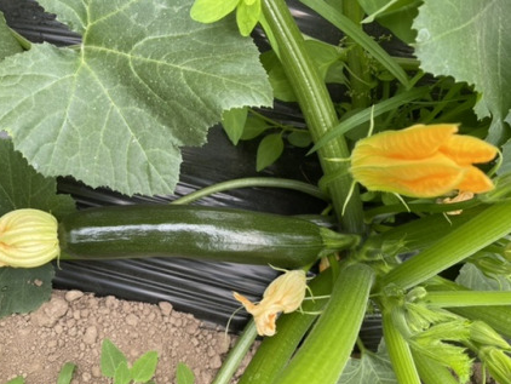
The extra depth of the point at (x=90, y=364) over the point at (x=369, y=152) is 9.1 inches.
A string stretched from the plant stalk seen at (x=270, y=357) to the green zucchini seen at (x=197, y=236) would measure 4.2 inches.
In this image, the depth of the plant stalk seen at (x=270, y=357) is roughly 31.1 inches.
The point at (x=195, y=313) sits 36.5 inches from the camera.
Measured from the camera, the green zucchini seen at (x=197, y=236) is 31.2 inches away.
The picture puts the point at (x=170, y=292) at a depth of 36.2 inches.
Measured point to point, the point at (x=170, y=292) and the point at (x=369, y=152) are 12.3 inches apart.
